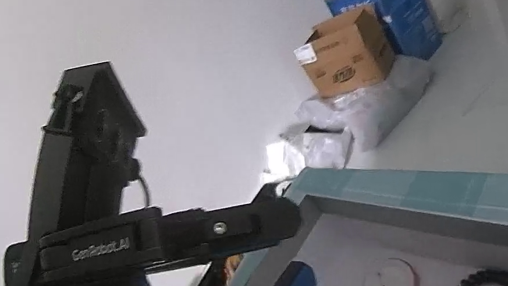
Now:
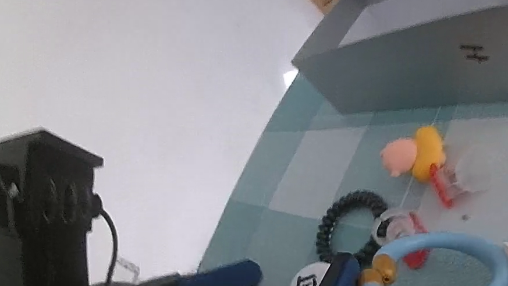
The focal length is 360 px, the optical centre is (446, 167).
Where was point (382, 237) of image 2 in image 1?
out of view
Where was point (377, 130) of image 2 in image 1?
out of view
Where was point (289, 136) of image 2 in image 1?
out of view
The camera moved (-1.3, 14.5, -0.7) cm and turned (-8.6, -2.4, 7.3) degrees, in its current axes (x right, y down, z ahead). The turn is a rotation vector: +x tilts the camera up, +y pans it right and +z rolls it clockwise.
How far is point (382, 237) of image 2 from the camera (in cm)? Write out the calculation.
In image 1: out of view, so can't triangulate
Depth ≈ 17.8 cm
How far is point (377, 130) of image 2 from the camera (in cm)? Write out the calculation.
In image 1: out of view, so can't triangulate
Depth ≈ 24.1 cm
